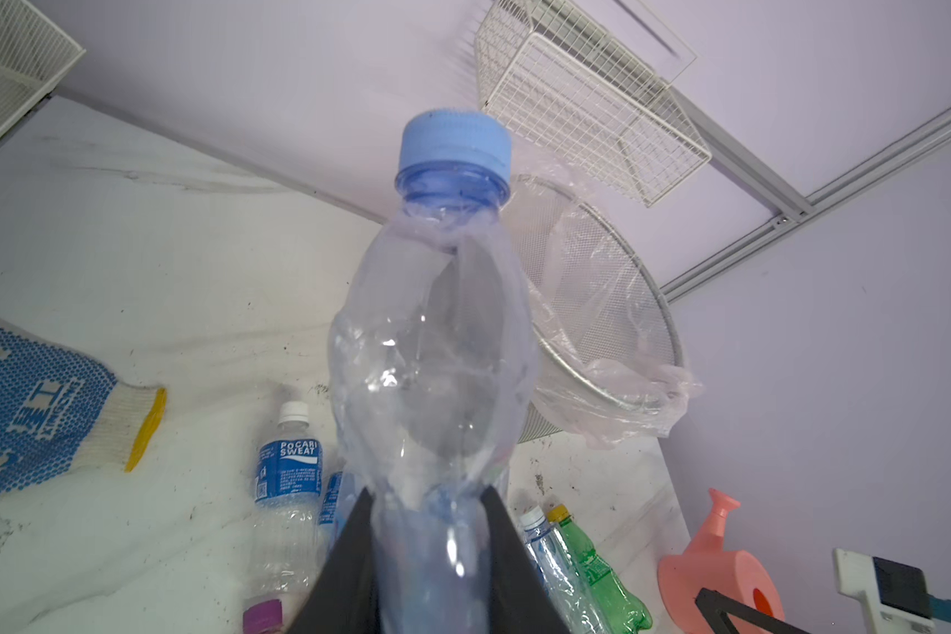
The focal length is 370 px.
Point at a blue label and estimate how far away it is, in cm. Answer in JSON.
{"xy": [290, 459], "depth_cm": 36.5}
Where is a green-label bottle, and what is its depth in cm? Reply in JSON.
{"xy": [619, 598], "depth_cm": 46.5}
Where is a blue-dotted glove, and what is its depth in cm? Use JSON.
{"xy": [13, 401], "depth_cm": 33.2}
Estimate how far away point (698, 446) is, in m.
0.768
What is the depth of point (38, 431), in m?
0.330
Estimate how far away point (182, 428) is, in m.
0.386
